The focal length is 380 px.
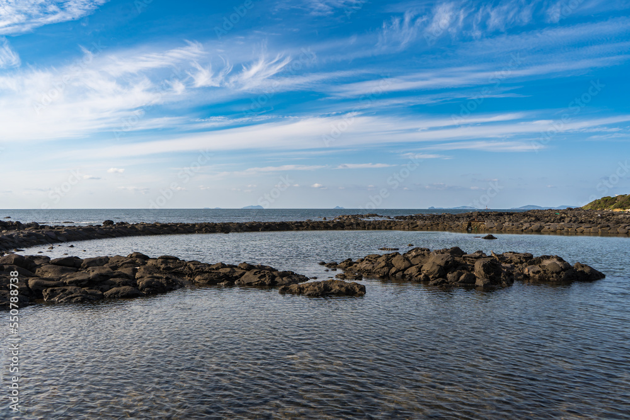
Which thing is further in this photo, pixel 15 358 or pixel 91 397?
pixel 15 358

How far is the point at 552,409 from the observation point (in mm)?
10656

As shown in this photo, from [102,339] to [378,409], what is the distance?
12174 mm

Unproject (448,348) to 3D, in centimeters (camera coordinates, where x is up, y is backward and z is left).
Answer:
(-557, -1521, -538)

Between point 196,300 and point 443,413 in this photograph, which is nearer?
point 443,413

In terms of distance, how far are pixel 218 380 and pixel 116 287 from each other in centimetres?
1642

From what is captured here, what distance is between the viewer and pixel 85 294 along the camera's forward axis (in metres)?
23.7

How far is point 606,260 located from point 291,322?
125 feet

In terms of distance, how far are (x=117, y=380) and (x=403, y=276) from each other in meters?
23.8

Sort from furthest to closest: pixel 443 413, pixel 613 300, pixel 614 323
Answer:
1. pixel 613 300
2. pixel 614 323
3. pixel 443 413

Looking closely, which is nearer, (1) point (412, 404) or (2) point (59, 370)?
(1) point (412, 404)

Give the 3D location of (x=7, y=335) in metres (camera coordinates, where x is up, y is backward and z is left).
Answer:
(-5.51, -16.66, 13.53)

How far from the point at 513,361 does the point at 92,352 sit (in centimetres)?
1593

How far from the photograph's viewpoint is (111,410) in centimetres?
1052

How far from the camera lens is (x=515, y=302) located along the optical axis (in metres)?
23.1

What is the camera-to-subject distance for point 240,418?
33.4 ft

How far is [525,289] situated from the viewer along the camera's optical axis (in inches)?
1067

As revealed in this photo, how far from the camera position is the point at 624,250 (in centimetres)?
4750

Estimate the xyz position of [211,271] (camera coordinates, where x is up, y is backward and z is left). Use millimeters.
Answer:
(-5007, -31031, 8439)

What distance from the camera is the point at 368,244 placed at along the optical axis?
61.8 m

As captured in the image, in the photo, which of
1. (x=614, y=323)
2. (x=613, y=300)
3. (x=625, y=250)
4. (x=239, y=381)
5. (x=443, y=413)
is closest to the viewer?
(x=443, y=413)

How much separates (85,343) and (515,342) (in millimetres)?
17961

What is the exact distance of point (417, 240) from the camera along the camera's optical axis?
2753 inches
